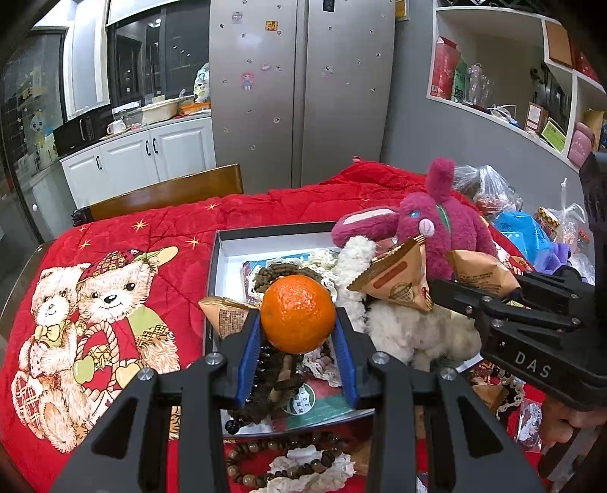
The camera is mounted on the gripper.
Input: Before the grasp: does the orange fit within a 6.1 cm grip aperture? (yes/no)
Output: yes
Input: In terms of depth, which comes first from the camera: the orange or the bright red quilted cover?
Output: orange
